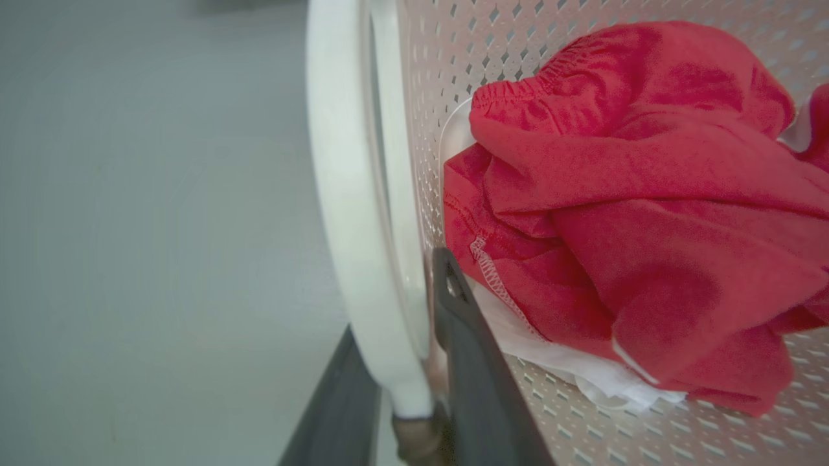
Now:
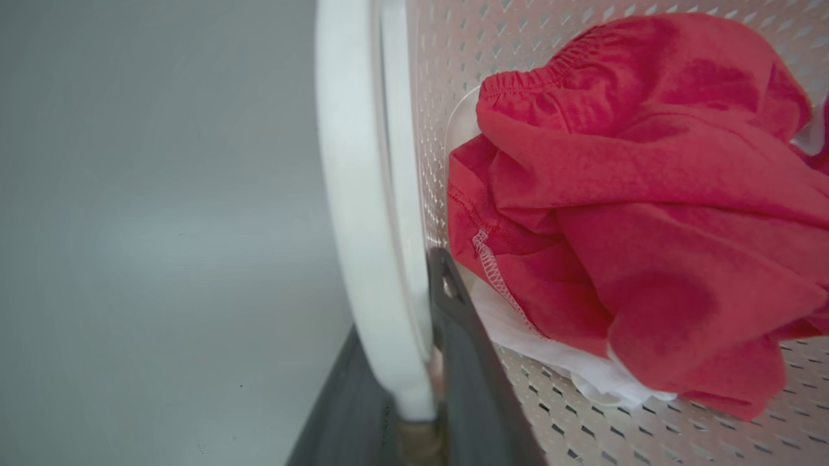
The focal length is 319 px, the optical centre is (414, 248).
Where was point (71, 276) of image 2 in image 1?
out of view
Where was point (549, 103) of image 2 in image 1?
moved
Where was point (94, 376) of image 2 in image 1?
out of view
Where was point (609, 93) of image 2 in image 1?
moved
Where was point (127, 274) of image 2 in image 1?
out of view
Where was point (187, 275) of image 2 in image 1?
out of view
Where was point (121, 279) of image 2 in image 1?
out of view
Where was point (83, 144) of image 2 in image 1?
out of view
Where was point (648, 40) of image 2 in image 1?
moved
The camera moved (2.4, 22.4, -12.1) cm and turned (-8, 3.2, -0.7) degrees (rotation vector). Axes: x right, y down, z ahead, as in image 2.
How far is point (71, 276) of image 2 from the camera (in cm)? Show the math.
Same point in image 1: out of view, so can't triangulate
Depth: about 30.1 cm
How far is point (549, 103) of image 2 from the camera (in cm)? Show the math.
Same point in image 1: it moved, so can't triangulate
Depth: about 16.3 cm
